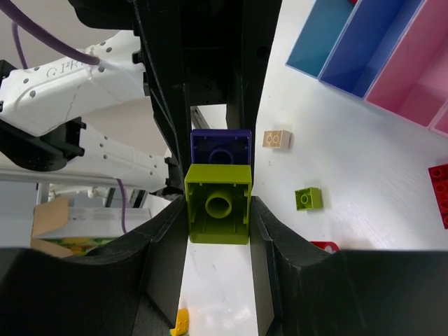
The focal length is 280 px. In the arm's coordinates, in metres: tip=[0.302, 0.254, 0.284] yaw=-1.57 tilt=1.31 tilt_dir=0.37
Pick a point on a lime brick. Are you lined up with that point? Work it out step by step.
Lime brick: pixel (218, 213)
Where the gripper would land if it went straight down: (219, 201)
Gap right in the picture ≈ 0.011 m
Gap up in the picture ≈ -0.008 m
Picture right, in the arm's axes = (cos(yaw), sin(yaw)) = (cos(-1.57), sin(-1.57)) = (0.001, -1.000)
Picture up, in the arm's axes = (-sin(yaw), cos(yaw)) = (1.000, 0.001)
Move = gap right * picture right + gap up * picture up = 0.011 * (0.001, -1.000) + (-0.008) * (1.000, 0.001) = (-0.008, -0.011) m
Goal = tip + move = (0.302, 0.254) + (-0.008, -0.011) = (0.294, 0.243) m
Length of the move = sqrt((-0.008)^2 + (-0.011)^2) = 0.014 m
Lined up (within 0.02 m)? 0.014 < 0.02, so yes
